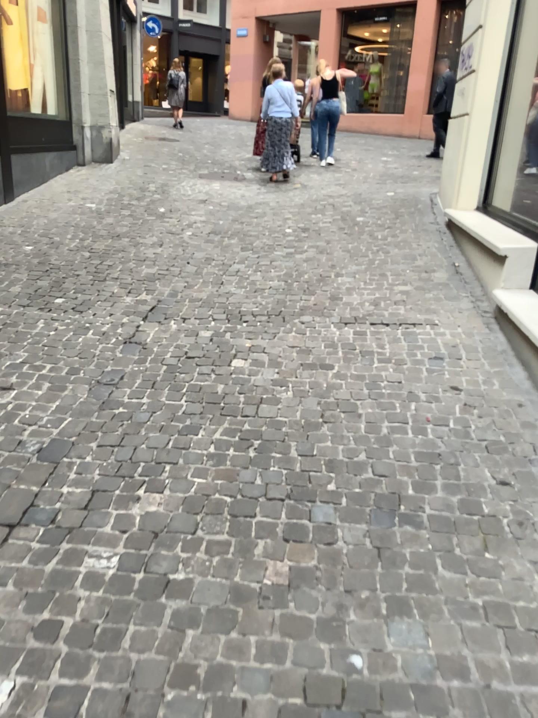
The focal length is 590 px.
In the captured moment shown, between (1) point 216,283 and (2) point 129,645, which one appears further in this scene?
(1) point 216,283

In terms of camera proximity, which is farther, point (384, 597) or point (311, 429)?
point (311, 429)

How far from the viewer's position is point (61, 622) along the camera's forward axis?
1.72 metres

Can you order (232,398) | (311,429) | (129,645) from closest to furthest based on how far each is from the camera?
(129,645) < (311,429) < (232,398)

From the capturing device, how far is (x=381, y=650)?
165cm

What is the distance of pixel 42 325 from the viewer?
3758 mm

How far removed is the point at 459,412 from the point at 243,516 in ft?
4.11

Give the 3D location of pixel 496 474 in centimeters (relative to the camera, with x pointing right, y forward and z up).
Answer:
(92, 240, -50)

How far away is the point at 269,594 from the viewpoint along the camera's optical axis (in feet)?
6.01

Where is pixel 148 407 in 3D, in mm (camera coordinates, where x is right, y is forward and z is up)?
(-585, 2900, -272)

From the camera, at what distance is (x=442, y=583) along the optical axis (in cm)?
188

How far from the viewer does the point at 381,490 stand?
230 cm

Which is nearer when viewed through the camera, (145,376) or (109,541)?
(109,541)

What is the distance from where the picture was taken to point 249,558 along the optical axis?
1.97 metres

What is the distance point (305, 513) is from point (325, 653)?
0.59 meters

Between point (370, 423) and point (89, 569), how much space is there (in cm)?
140

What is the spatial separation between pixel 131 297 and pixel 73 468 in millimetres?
2038

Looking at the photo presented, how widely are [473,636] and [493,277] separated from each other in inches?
117

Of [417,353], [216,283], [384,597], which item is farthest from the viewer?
[216,283]

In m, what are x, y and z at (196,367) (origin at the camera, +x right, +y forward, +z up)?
(-0.40, 3.29, -0.09)

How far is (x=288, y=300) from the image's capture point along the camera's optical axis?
423 cm

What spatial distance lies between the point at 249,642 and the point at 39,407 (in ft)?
5.52

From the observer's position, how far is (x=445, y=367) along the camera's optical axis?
129 inches
